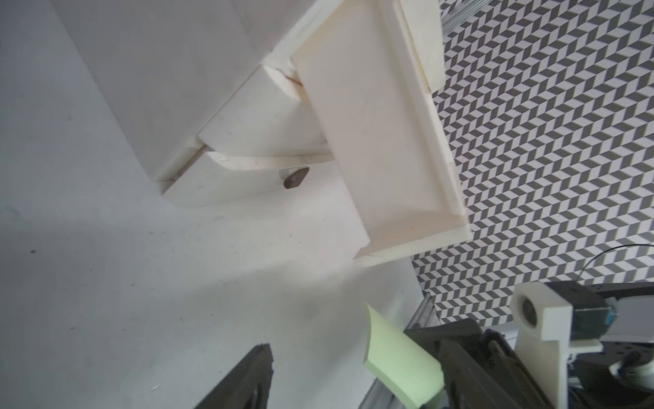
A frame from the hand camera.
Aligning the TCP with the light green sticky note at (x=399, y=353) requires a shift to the right.
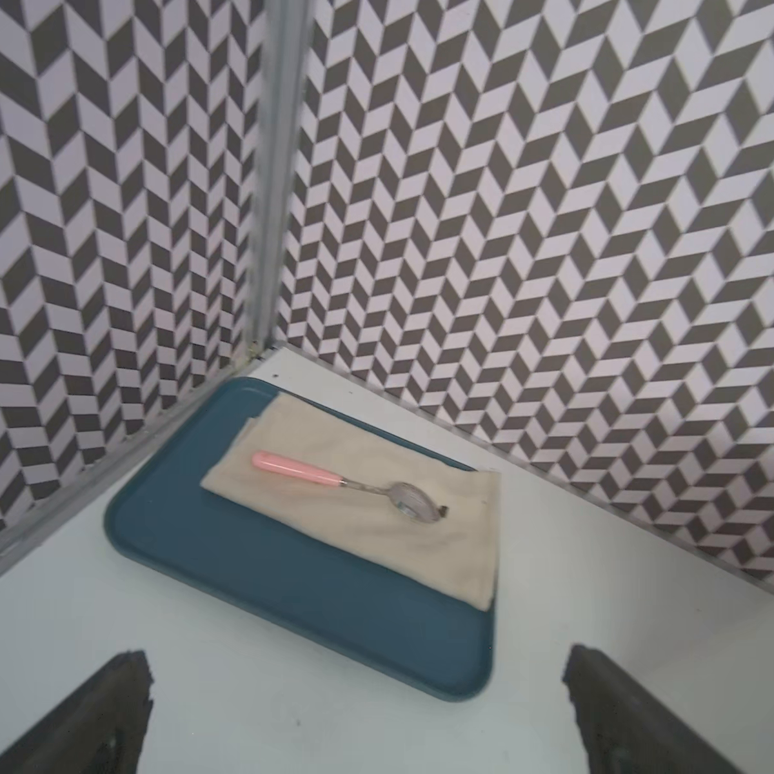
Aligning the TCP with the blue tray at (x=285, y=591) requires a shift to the left.
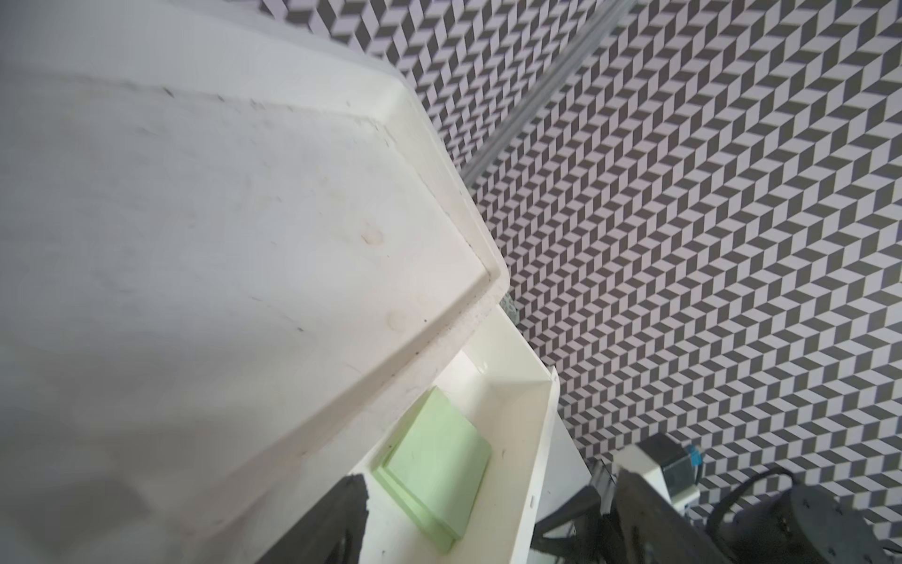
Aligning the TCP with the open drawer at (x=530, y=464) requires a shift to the right.
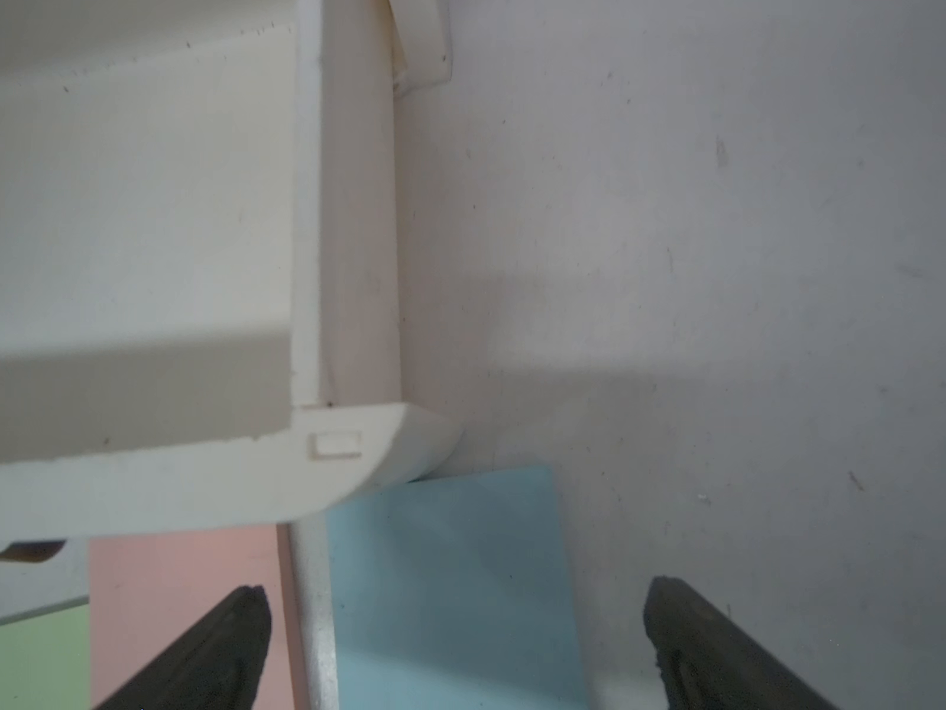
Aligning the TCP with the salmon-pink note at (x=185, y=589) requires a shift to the left.
